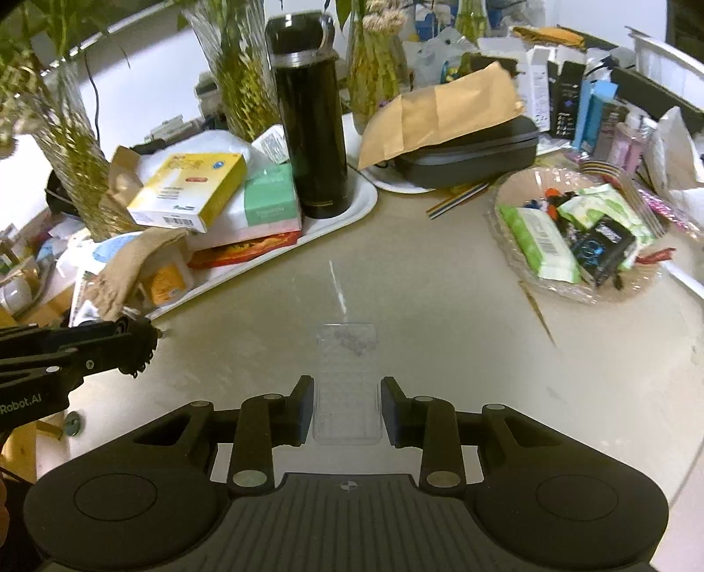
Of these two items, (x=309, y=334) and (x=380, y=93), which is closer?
(x=309, y=334)

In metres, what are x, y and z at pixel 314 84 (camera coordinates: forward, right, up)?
(0.263, -0.033, 0.211)

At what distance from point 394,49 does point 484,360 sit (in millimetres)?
480

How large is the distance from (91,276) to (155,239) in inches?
8.55

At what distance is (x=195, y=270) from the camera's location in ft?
1.159

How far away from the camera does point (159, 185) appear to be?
1.021 ft

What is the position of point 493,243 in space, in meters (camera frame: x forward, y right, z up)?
(0.338, 0.161, 0.068)

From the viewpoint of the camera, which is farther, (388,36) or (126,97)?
(126,97)

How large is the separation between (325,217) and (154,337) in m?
0.254

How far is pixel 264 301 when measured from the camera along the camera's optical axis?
326mm

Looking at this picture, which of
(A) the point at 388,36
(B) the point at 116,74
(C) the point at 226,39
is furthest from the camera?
(B) the point at 116,74

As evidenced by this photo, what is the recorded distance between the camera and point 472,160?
339 mm

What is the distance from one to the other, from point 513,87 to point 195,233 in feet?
1.254

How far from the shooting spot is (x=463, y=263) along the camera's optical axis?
32.6 cm

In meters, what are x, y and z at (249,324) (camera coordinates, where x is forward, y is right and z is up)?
(0.309, -0.096, -0.019)

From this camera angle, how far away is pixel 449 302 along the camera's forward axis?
298mm

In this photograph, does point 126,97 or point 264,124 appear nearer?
point 264,124

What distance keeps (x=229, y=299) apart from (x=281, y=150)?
0.616 feet

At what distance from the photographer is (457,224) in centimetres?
36.3

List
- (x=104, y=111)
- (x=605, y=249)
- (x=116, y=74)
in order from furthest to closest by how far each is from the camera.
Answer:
(x=104, y=111) → (x=116, y=74) → (x=605, y=249)

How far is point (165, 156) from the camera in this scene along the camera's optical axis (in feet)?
1.247

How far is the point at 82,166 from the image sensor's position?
0.308 meters

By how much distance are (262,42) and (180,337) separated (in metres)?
0.372
